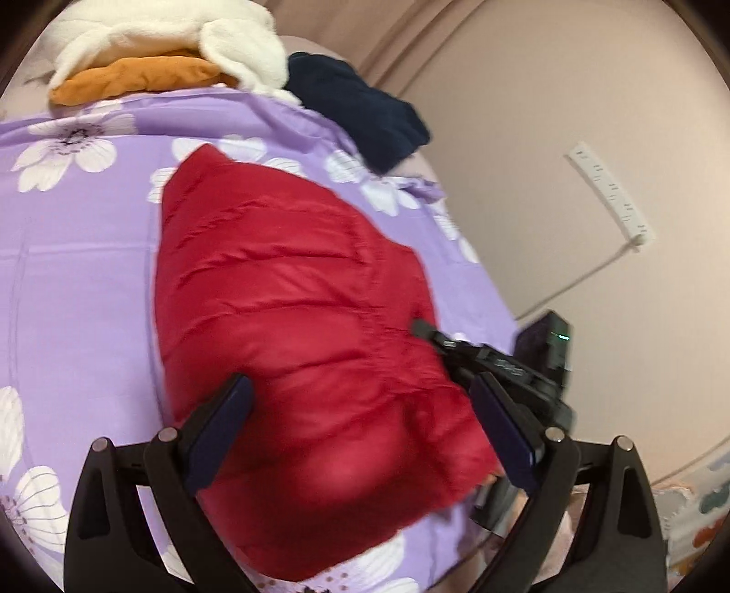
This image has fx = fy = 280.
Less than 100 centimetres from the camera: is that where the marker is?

no marker in this image

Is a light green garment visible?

nope

